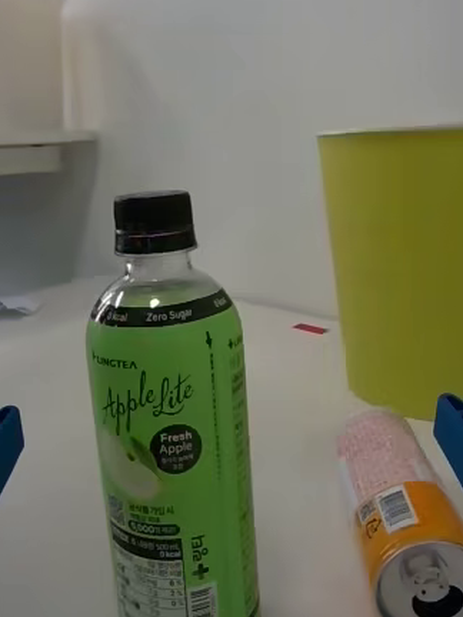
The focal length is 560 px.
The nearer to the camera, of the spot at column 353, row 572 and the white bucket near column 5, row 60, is the spot at column 353, row 572.
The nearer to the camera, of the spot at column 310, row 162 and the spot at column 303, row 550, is the spot at column 303, row 550.
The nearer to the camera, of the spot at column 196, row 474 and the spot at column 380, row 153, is the spot at column 196, row 474.
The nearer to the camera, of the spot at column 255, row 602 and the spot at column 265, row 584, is the spot at column 255, row 602.
